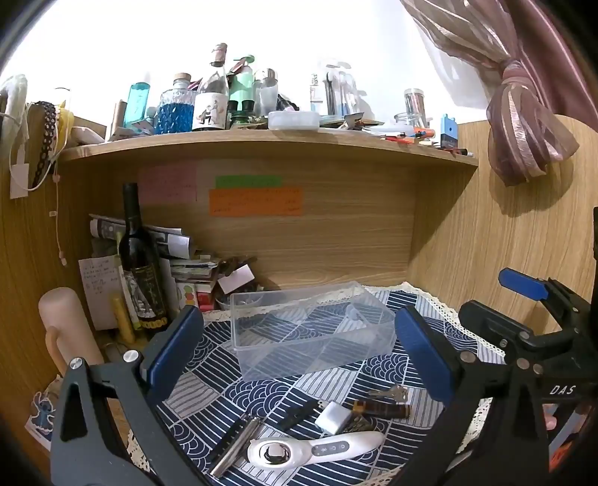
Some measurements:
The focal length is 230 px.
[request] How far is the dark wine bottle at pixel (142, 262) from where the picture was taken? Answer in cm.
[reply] About 30 centimetres.
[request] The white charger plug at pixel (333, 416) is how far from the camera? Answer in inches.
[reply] About 8 inches.
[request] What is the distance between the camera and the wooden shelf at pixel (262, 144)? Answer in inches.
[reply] About 11 inches.
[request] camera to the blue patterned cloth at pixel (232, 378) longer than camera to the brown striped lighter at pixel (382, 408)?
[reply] Yes.
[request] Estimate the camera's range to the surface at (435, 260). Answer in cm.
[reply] About 49 centimetres.
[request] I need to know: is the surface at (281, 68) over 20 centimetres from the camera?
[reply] Yes.
